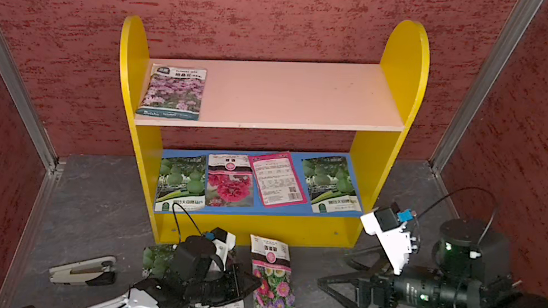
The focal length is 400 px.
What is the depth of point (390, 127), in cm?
73.5
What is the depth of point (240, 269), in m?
0.76
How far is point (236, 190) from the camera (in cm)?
96.5
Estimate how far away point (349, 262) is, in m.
0.66
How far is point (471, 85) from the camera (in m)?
1.06
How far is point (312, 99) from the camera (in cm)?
77.6
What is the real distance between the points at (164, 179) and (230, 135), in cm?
30.3
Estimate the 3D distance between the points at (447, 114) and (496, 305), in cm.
81.1
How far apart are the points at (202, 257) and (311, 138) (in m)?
0.67
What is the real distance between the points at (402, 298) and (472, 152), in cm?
76.4
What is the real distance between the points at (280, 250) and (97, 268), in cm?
45.0
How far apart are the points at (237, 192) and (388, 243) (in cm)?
46.2
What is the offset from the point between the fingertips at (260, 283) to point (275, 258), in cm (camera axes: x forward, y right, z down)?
5.7, 3.9, -4.2
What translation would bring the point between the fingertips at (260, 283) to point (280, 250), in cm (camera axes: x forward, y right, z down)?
8.0, 5.2, -5.7
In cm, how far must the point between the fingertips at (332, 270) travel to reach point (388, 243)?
11.2
